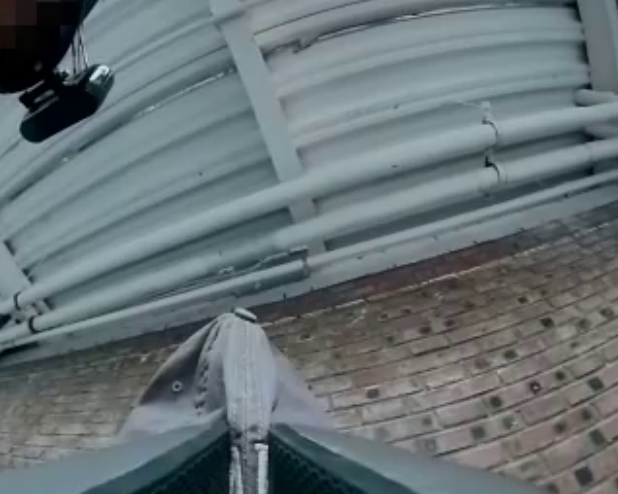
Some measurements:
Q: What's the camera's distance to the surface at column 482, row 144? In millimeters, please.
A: I'd estimate 1075 millimeters.
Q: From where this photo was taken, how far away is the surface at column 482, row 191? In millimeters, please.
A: Approximately 1124 millimeters.
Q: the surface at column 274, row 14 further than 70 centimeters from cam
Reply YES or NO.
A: YES
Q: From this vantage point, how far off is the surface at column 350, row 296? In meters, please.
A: 1.168 meters, roughly.
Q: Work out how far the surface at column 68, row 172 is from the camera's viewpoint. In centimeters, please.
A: The camera is 127.5 centimeters from the surface at column 68, row 172.
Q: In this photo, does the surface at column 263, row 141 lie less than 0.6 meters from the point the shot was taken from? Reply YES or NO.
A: NO
